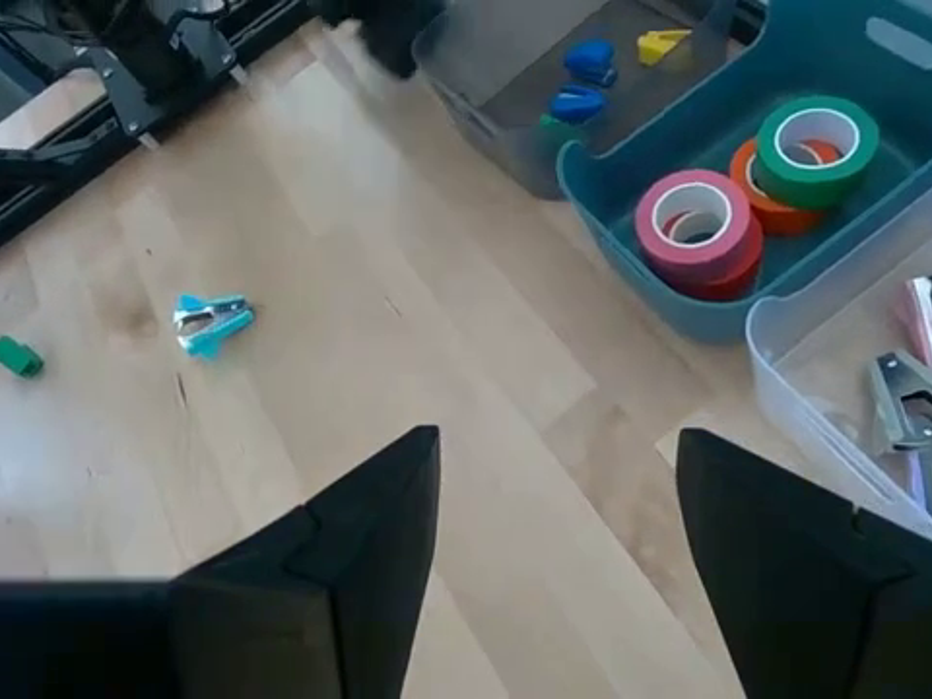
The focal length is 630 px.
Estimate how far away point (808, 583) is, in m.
0.069
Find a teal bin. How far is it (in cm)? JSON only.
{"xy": [865, 51], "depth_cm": 36.3}
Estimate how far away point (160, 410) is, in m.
0.462
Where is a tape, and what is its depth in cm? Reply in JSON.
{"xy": [830, 119], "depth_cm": 35.3}
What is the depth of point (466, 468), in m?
0.378
